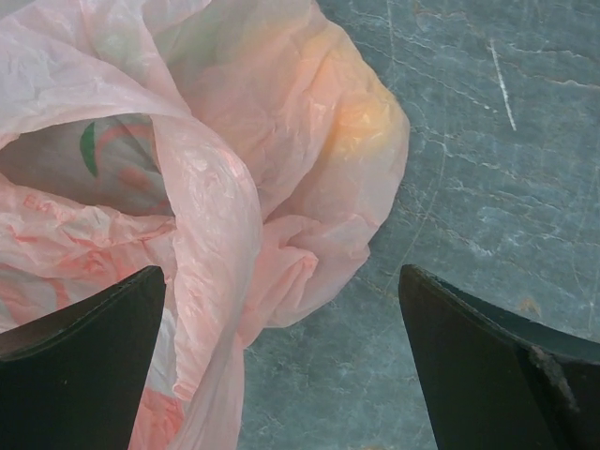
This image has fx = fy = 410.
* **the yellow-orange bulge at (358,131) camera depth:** 25.0 centimeters
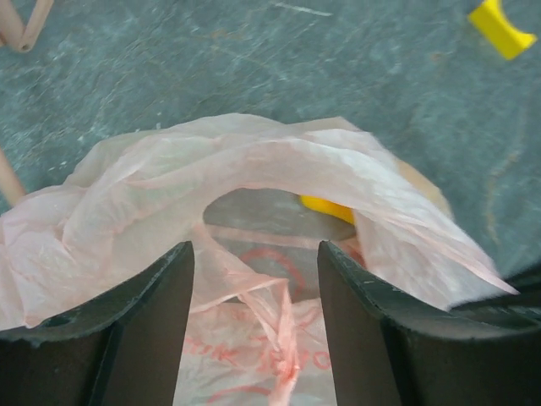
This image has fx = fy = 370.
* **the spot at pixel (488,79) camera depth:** 45.0 centimeters
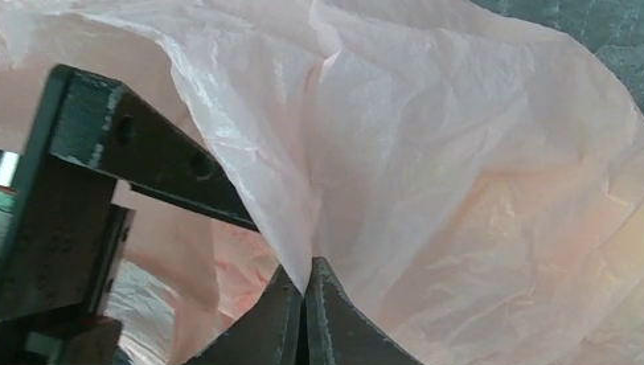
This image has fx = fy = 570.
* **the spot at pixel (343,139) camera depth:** 15.5 centimeters
